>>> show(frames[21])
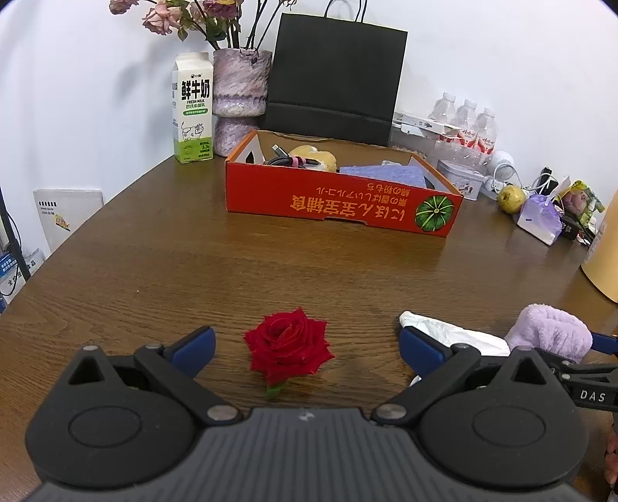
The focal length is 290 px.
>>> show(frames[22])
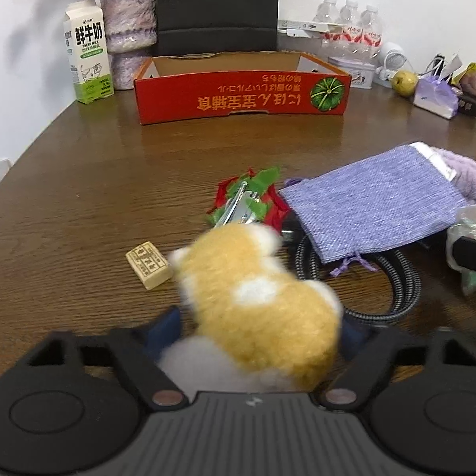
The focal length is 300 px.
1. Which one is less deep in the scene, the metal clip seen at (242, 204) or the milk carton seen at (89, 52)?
metal clip
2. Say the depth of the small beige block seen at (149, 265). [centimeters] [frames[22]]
18.8
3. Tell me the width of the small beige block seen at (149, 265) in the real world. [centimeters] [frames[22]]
2.3
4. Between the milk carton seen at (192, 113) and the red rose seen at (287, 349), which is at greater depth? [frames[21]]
milk carton
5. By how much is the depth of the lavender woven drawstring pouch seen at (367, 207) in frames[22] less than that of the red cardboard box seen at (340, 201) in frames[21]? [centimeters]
16.2
